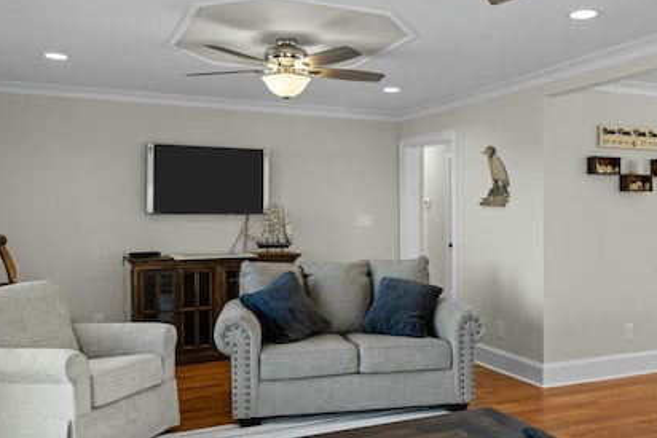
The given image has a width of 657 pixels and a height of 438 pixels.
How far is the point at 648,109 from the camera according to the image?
5190mm

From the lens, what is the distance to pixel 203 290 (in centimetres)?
575

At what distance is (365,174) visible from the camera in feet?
22.1

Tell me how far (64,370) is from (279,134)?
359 cm

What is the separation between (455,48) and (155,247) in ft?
10.8

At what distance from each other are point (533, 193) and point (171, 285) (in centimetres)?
305

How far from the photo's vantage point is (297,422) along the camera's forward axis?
4.06 m

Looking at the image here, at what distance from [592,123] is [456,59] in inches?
53.7

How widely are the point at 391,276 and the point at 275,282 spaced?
2.71 feet

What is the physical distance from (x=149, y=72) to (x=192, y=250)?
5.82 ft

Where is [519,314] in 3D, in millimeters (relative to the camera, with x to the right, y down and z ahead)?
(1489, 748, 5063)

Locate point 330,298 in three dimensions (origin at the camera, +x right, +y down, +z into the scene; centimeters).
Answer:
(2, 55, 463)

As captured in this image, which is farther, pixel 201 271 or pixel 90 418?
pixel 201 271

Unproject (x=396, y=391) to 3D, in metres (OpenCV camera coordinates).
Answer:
(0.42, 1.07, 4.10)

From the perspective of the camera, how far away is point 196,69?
4.83 m

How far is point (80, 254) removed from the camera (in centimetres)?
580

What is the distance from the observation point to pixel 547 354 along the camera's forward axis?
4804 millimetres

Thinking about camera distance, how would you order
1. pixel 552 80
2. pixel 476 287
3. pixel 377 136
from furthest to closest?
pixel 377 136 > pixel 476 287 > pixel 552 80

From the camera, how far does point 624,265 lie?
506 cm

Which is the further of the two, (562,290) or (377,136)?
(377,136)

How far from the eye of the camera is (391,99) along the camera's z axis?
594 centimetres

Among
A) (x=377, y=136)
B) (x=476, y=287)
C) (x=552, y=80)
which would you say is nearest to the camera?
(x=552, y=80)
